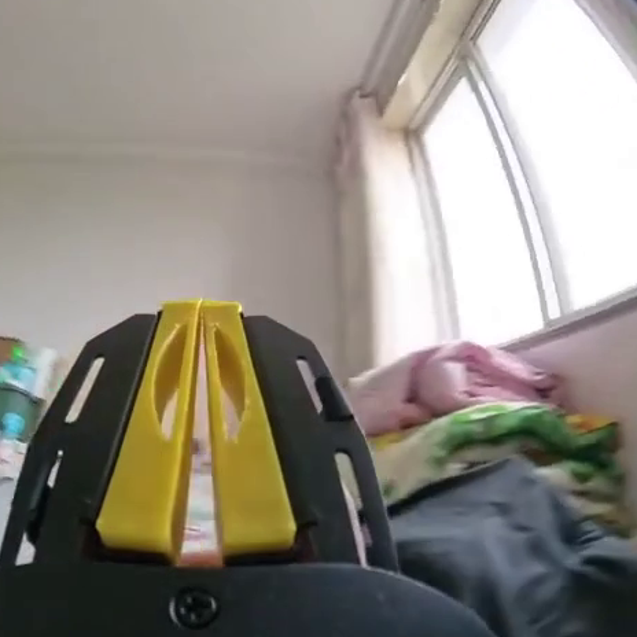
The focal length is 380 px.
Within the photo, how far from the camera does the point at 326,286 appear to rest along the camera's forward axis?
11.195 ft

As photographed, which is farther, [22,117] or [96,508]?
[22,117]

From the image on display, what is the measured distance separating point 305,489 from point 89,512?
0.128 ft

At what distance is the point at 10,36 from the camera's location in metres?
1.775

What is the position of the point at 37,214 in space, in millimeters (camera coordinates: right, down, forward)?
(-2581, -1002, 2869)

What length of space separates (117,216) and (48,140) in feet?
3.843

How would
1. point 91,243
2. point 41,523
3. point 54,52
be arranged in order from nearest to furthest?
point 41,523 < point 54,52 < point 91,243

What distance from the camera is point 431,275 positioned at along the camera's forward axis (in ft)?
8.505

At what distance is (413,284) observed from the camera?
2.514 metres

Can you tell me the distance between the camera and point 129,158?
3.269 meters

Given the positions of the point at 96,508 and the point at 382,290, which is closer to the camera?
the point at 96,508

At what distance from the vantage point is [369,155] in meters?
2.735

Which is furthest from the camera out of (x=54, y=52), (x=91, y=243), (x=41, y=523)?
(x=91, y=243)

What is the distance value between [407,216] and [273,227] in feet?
4.217

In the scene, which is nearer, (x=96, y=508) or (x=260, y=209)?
(x=96, y=508)

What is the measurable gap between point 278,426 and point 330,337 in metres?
3.221

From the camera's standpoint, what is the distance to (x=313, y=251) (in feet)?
11.399

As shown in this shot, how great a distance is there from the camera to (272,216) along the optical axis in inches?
136.66

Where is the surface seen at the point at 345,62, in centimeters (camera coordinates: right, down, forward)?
(32.0, -194.2, 265.0)

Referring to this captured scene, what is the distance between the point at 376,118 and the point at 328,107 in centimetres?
46.8

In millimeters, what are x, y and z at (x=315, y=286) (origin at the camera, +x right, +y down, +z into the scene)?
(-25, -279, 3386)

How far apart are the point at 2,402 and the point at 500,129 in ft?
11.912

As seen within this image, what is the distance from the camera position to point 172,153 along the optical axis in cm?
339.3
